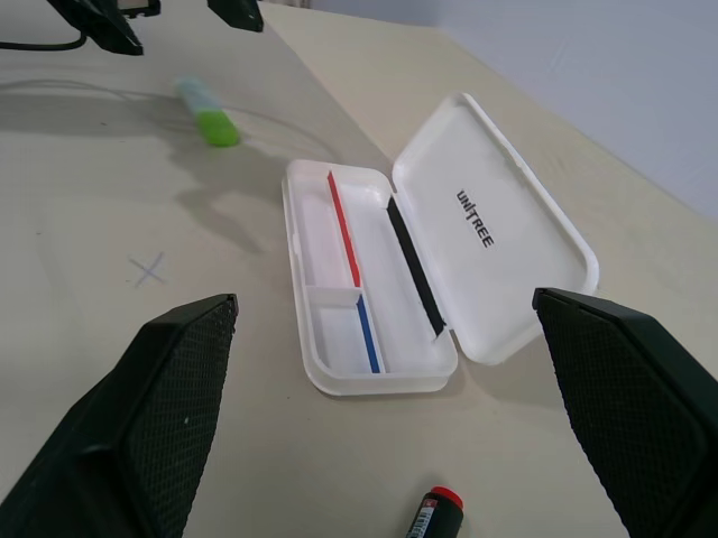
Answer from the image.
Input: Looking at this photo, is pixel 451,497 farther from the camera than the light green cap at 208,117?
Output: No
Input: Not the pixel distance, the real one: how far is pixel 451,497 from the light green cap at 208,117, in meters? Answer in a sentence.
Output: The light green cap at 208,117 lies at a distance from pixel 451,497 of about 0.332 m.
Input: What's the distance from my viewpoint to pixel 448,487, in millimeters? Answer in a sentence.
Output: Pixel 448,487 has a depth from the camera of 216 mm.
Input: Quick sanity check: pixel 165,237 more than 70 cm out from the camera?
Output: No
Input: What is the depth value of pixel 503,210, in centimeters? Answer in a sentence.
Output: Pixel 503,210 lies at roughly 26.6 cm from the camera.
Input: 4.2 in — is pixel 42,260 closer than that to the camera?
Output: No
